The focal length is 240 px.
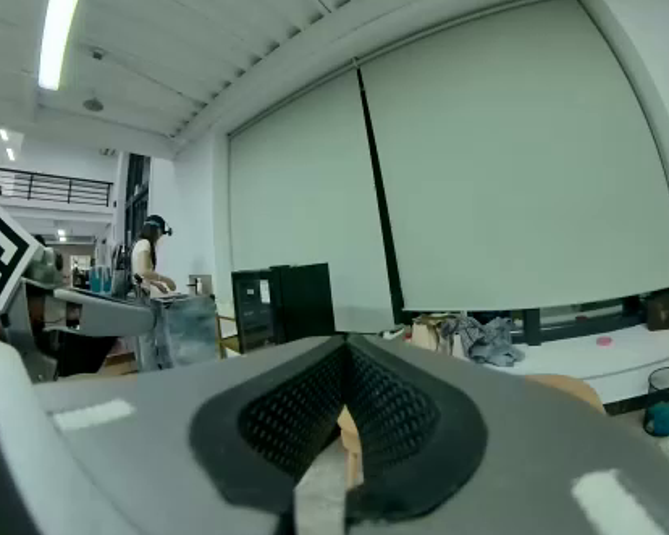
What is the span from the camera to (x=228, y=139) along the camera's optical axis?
2416 millimetres

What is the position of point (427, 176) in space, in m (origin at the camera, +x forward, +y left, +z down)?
(1.343, -0.571, -0.540)

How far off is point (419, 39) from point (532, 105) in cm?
91.8

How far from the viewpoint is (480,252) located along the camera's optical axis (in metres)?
1.25

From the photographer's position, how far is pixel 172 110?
7.043 feet

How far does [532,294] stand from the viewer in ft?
3.66

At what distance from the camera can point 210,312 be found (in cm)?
229.7

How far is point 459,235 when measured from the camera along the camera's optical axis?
1.30 metres

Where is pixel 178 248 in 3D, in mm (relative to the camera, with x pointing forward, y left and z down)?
(2880, 2020, -182)

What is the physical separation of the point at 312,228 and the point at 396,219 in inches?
26.71

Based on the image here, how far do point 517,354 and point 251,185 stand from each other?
97.26 inches

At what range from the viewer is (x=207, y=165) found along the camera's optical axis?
2345 millimetres

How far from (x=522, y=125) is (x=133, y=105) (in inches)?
140.08

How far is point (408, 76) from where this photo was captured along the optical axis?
127.0 centimetres

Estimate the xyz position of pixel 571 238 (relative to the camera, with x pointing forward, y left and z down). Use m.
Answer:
(0.945, -1.230, -0.089)

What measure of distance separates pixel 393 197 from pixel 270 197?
115.2 cm

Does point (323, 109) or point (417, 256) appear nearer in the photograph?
point (417, 256)

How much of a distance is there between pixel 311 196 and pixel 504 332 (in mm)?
1624

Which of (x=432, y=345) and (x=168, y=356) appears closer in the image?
(x=432, y=345)

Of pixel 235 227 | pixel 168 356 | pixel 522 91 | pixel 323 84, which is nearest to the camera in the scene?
pixel 522 91

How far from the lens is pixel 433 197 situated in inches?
52.88

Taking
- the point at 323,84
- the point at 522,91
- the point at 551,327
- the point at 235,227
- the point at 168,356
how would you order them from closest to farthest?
the point at 522,91 → the point at 551,327 → the point at 323,84 → the point at 168,356 → the point at 235,227

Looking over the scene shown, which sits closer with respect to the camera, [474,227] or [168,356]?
[474,227]
